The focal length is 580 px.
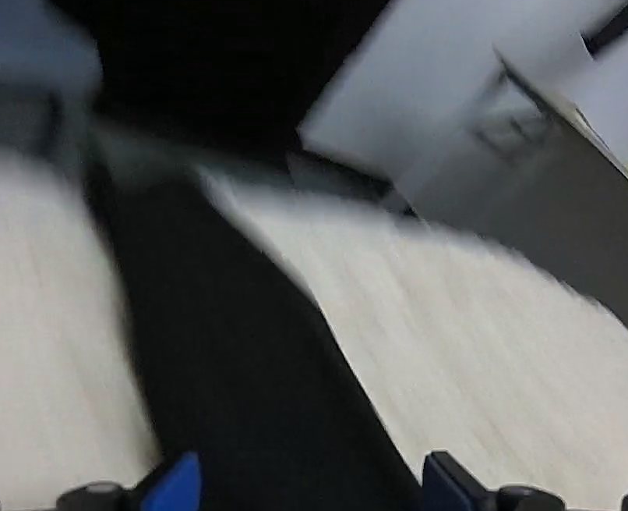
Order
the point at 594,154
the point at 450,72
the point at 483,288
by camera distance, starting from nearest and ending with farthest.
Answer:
the point at 483,288 < the point at 594,154 < the point at 450,72

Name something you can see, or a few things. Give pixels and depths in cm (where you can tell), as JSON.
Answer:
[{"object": "folded black garment", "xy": [252, 360]}, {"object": "cream shaggy blanket", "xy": [455, 313], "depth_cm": 43.6}]

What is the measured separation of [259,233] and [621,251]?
156.2cm

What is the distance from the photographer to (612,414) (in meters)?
0.506

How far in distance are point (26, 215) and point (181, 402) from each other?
0.381 ft

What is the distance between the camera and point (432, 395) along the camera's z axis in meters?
0.335

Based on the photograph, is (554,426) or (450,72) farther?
(450,72)

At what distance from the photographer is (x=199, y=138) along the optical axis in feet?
5.641

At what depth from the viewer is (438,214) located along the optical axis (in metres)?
2.115

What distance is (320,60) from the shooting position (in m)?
1.694

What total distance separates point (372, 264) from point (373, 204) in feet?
6.087

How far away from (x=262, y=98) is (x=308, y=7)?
1.040ft

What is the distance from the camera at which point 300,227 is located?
0.388 m

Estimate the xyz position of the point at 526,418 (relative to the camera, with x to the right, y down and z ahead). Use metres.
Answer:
(0.152, 0.113, 0.381)

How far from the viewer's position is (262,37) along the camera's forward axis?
5.129 feet

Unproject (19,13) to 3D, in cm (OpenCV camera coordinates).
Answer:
(-34.0, -29.6, 57.8)

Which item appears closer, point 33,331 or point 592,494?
point 33,331

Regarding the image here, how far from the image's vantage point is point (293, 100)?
176.0cm
